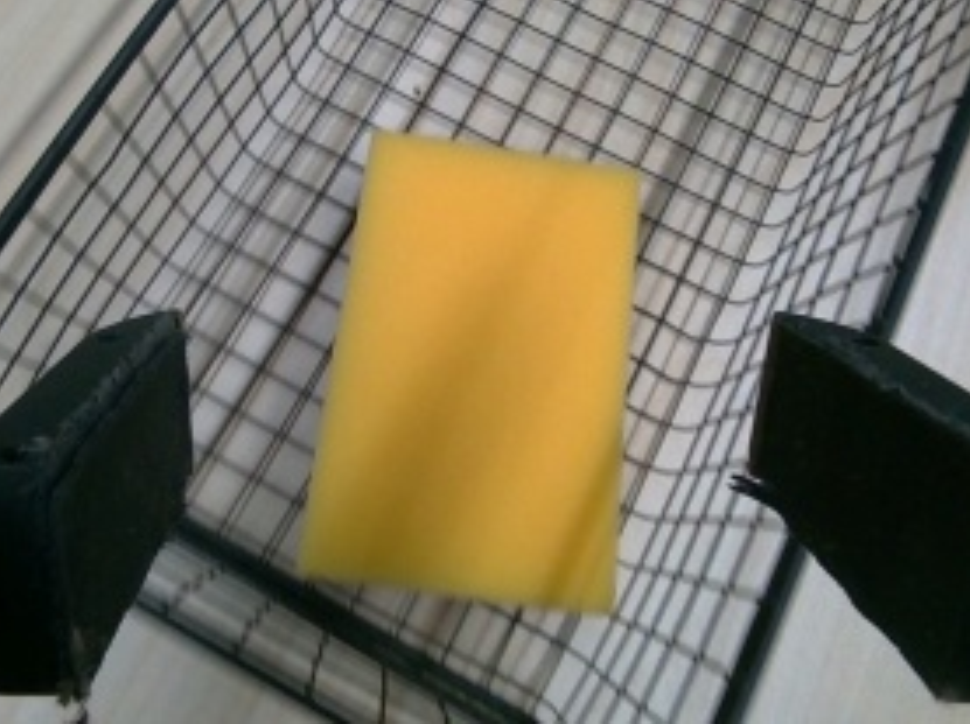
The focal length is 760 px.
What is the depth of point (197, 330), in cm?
20.8
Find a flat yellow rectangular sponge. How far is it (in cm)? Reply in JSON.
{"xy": [477, 375], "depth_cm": 17.1}
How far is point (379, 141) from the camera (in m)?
0.188
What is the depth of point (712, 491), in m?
0.201
